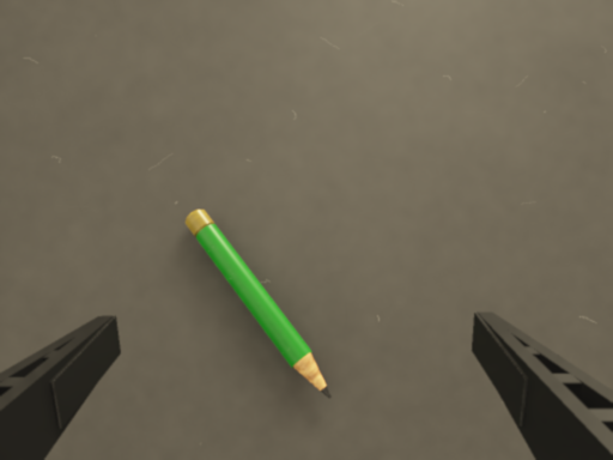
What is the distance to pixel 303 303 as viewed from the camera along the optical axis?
20.0 centimetres

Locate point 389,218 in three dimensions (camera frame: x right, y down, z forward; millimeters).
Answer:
(39, -5, 224)

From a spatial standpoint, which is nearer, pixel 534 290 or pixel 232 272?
pixel 232 272

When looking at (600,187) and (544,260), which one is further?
(600,187)

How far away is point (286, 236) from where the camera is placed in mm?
213

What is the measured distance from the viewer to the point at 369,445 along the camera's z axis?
0.590 ft

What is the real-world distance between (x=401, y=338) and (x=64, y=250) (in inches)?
5.73

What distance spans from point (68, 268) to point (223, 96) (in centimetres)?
11.2

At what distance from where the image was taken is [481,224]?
22.9 cm

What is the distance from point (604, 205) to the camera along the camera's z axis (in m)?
0.244

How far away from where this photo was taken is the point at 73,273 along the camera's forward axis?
0.634ft

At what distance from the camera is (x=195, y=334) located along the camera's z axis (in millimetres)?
189

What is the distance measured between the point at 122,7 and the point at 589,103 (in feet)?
0.885

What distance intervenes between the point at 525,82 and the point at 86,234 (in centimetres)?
24.9

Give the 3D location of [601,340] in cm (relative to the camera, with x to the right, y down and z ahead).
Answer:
(13.2, 4.9, 21.1)

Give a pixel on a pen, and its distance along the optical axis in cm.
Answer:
[255, 297], 18.9 cm

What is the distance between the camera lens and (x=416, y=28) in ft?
0.929

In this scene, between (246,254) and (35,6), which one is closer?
(246,254)
